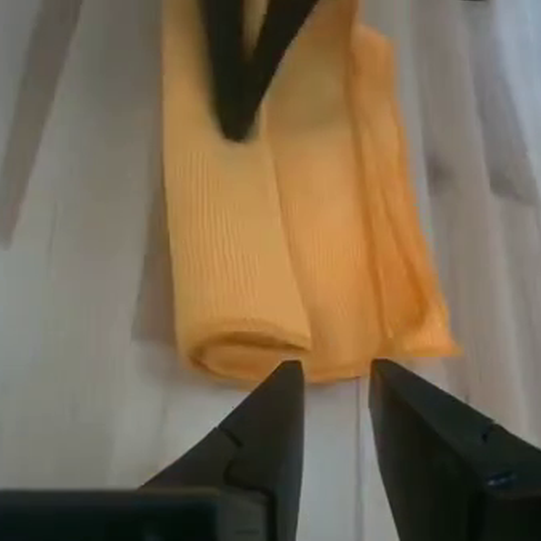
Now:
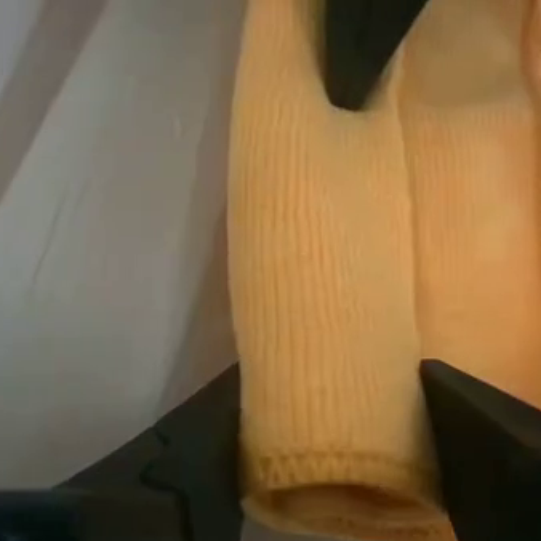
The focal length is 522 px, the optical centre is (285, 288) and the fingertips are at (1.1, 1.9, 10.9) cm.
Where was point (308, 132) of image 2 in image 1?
[212, 160]
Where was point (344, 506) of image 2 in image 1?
[247, 350]
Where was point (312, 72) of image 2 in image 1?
[211, 122]
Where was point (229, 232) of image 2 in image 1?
[169, 226]
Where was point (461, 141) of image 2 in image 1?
[305, 147]
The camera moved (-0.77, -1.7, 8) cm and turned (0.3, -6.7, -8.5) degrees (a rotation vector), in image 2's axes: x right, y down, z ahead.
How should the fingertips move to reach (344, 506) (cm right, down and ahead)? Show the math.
Match in image 1: (247, 350)
Lens distortion: small
Without the rotation = (247, 350) rotated by (-0.3, 6.7, 8.5) degrees = (299, 351)
Parallax in y = 351 − 506 = -155 px
Pixels from centre = 351 − 288 = 63 px
Depth = (focal length × move down − pixels from centre × move ahead) / parallax = (522 × (-1.7) − 63 × 8) / (-155) = (-887.4 − 504) / (-155) = -1391.4 / (-155) = 9.0 cm
Right of the camera = (x − centre x) × depth / focal length = (344 − 285) × 9.0 / 522 = 1.0 cm
Down from the camera = (y − centre y) × depth / focal length = (506 − 288) × 9.0 / 522 = 3.8 cm
From the fingertips = (right, down, depth) − fingertips = (1.0, 3.8, 9.0) − (1.1, 1.9, 10.9) = (-0.1, 1.9, -1.9) cm
Would the fingertips close on that exact spot? maybe
